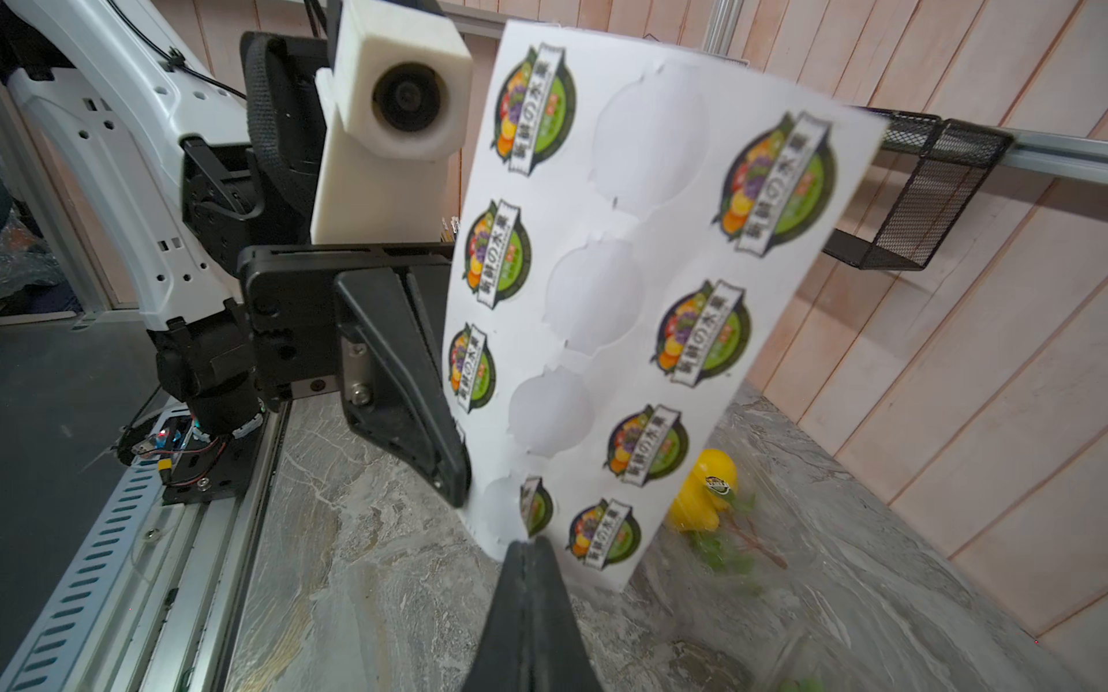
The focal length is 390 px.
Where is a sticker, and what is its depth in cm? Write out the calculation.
Pixel: (779, 185)
Edge pixels: (748, 146), (814, 222)
Apparent span = sqrt((814 - 748)**2 + (222 - 146)**2) = 101 px
True span ~ 1.5 cm
Depth = focal length * true span / apparent span = 390 * 1.5 / 101 = 5.8 cm
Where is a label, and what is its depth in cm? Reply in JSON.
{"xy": [809, 131], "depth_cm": 5.6}
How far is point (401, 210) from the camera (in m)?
0.150
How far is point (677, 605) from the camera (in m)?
0.362
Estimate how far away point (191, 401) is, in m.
0.405
